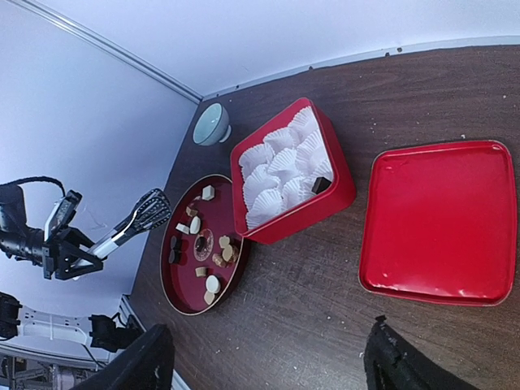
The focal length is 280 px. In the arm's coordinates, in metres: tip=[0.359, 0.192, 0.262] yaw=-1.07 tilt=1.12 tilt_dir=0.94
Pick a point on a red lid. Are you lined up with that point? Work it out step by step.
Red lid: at (439, 240)
Going straight down, the gripper lands at: (415, 325)
Error right in the image ≈ 0.047 m
Error up in the image ≈ 0.088 m
Image right, in the arm's axes = (cos(yaw), sin(yaw)) = (cos(-1.07), sin(-1.07)) = (0.480, -0.877)
Image up, in the arm's axes = (-sin(yaw), cos(yaw)) = (0.877, 0.480)
Move = error right × image right + error up × image up = 0.047 × (0.480, -0.877) + 0.088 × (0.877, 0.480) = (0.100, 0.001) m
Goal = tip + move = (0.359, 0.192) + (0.100, 0.001) = (0.459, 0.193) m
Distance to move = √(0.100² + 0.001²) = 0.100 m
Lined up (within 0.02 m)? 0.100 ≥ 0.02, so no
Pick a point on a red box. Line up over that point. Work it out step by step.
Red box: at (338, 197)
Going straight down, the gripper lands at: (415, 325)
Error right in the image ≈ -0.058 m
Error up in the image ≈ 0.172 m
Image right, in the arm's axes = (cos(yaw), sin(yaw)) = (cos(-1.07), sin(-1.07)) = (0.480, -0.877)
Image up, in the arm's axes = (-sin(yaw), cos(yaw)) = (0.877, 0.480)
Move = error right × image right + error up × image up = -0.058 × (0.480, -0.877) + 0.172 × (0.877, 0.480) = (0.123, 0.133) m
Goal = tip + move = (0.359, 0.192) + (0.123, 0.133) = (0.482, 0.325) m
Distance to move = √(0.123² + 0.133²) = 0.181 m
Already lined up (within 0.02 m)? 0.181 ≥ 0.02, so no
